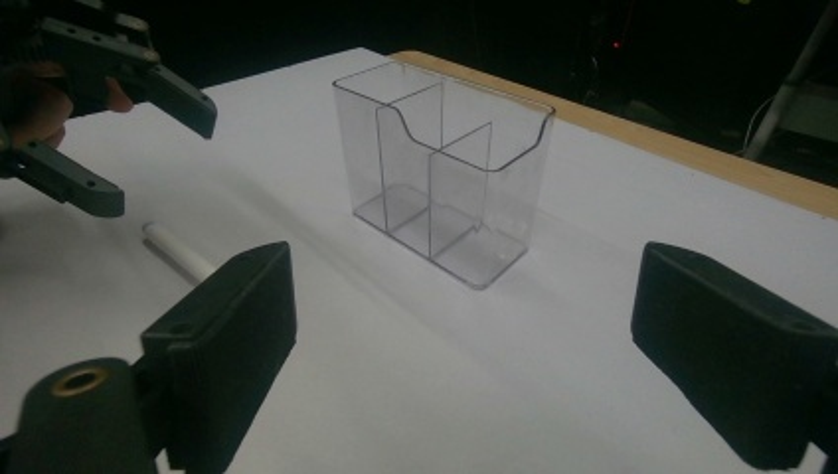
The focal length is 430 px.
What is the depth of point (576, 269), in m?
0.282
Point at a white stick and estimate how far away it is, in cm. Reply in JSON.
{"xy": [161, 241], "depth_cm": 29.0}
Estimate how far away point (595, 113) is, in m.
0.515
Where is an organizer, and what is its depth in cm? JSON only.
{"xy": [429, 176], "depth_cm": 24.3}
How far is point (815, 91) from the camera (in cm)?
125.0
